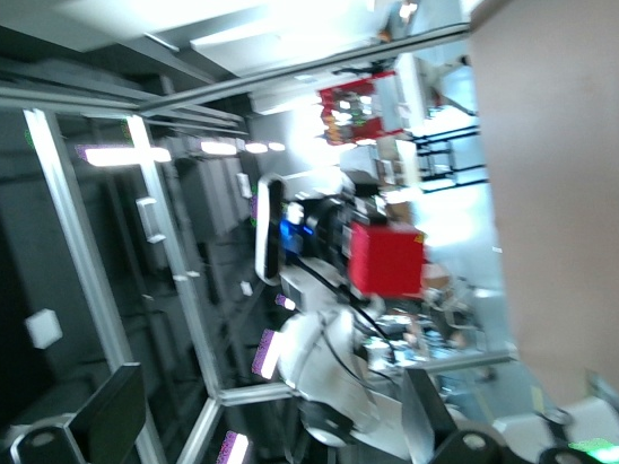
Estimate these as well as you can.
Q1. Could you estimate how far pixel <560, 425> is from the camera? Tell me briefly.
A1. Around 95.3 centimeters.

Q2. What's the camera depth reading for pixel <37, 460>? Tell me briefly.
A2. Around 10.0 centimeters.

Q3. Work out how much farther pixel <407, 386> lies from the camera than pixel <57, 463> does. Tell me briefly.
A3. Roughly 4.3 centimeters.

